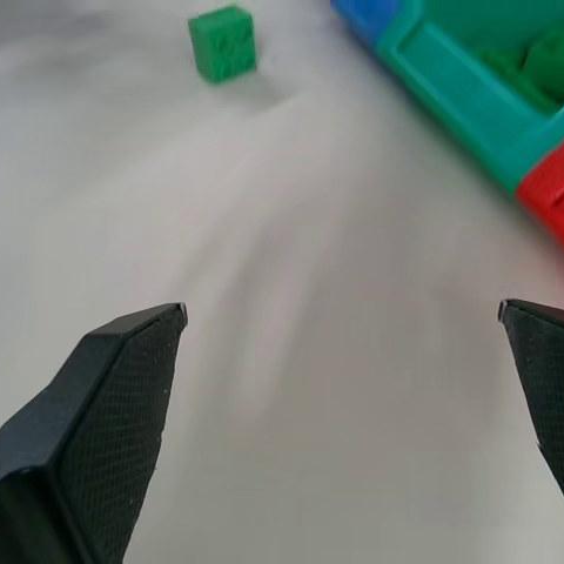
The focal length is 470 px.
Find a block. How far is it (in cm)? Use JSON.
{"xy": [223, 44], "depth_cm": 25.5}
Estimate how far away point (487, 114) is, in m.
0.196
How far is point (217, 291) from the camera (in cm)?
19.2
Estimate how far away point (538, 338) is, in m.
0.086
